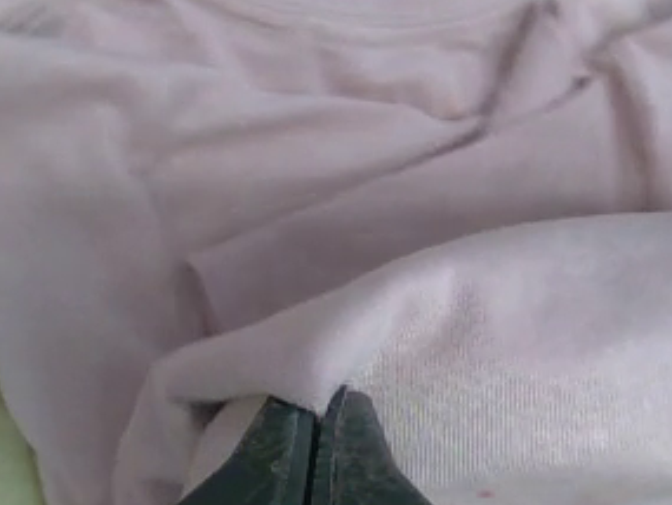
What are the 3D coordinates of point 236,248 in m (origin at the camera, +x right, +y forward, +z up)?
(-0.027, 0.259, 0.001)

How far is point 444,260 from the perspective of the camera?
158 millimetres

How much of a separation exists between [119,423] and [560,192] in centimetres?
16.3

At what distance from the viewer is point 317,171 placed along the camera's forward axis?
0.901ft

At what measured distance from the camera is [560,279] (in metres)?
0.168

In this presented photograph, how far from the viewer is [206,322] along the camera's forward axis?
0.258 metres

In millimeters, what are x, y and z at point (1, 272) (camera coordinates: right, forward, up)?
(-83, 229, -5)

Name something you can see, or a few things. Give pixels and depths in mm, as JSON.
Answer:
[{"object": "pink t-shirt", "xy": [378, 173], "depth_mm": 285}]

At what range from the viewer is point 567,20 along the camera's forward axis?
0.317m

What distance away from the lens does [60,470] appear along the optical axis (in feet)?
0.795

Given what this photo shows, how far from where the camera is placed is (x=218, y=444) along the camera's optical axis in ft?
0.505

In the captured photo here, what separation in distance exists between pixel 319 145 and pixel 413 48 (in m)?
0.045

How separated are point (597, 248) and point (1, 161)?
14.3cm

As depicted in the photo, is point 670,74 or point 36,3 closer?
point 36,3

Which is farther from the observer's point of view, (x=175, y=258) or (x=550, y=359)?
(x=175, y=258)

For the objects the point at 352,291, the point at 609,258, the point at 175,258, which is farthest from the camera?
the point at 175,258

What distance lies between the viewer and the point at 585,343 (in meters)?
0.166
